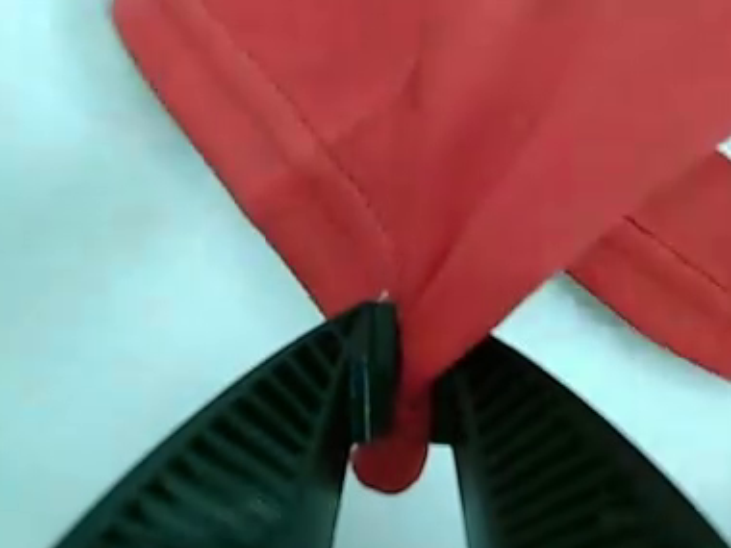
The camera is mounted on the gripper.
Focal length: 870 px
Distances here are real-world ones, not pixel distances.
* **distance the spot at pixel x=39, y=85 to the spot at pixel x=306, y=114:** 0.063m
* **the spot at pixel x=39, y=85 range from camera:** 0.198m
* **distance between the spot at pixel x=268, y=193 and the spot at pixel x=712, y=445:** 0.138m
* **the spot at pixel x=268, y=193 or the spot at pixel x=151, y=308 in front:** The spot at pixel x=268, y=193
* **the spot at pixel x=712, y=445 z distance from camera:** 0.230m
